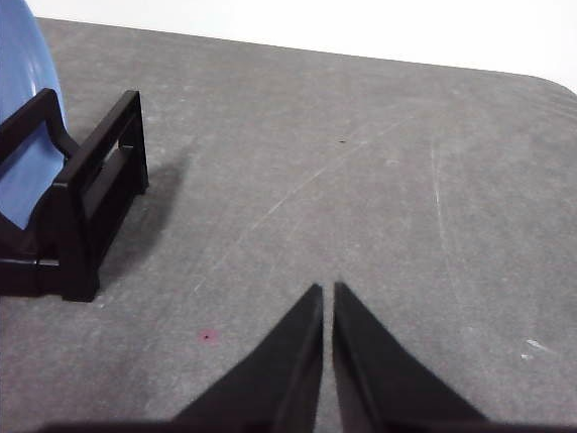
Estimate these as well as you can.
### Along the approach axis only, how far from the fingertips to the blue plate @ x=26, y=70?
8.7 in from the fingertips.

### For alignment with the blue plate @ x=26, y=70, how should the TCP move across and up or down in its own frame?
You'd move 8.2 in to the left and 1.4 in up.

